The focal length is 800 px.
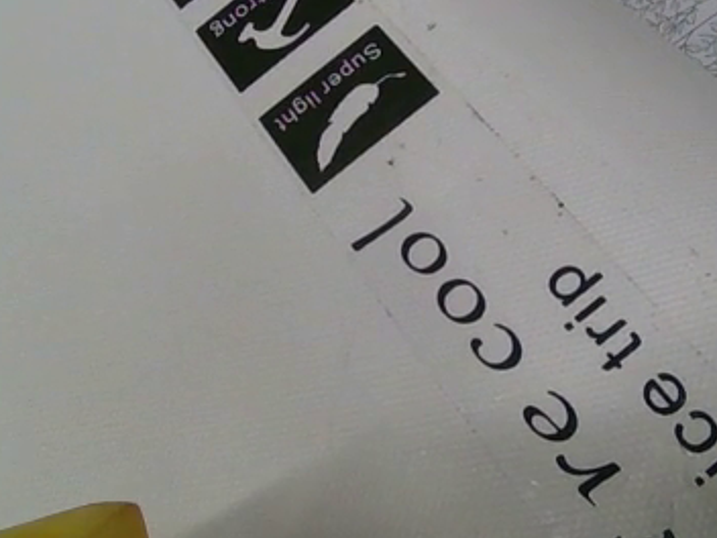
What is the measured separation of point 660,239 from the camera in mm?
112

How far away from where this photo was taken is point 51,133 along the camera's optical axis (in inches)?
6.64

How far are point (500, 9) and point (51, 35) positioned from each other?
10.1 cm

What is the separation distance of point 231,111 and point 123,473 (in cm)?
6.7

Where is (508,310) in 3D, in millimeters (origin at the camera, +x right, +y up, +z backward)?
(23, -6, -118)

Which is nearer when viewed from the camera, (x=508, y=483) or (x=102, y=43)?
(x=508, y=483)

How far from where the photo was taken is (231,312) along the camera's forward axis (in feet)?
0.453

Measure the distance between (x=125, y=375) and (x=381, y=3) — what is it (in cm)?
8.1

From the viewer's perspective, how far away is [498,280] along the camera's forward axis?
0.119m

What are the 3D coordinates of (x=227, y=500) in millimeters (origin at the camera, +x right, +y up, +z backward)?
(-20, -36, -128)

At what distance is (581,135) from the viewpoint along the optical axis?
0.397 ft

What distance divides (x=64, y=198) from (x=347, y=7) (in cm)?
6.7

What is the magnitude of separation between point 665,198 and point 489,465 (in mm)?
47

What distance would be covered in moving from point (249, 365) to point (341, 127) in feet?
0.143

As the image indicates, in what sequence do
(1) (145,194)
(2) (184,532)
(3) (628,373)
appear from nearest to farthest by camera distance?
(3) (628,373) → (2) (184,532) → (1) (145,194)

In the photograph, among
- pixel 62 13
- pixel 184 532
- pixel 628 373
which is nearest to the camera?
pixel 628 373

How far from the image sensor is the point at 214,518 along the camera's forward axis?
0.127m

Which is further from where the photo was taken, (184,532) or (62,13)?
(62,13)

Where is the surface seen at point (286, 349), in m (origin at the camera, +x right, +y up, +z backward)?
(-0.011, -0.013, -0.132)

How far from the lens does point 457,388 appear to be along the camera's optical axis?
117 millimetres

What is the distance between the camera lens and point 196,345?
139mm

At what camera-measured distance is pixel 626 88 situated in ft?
0.400

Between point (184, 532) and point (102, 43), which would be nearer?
point (184, 532)
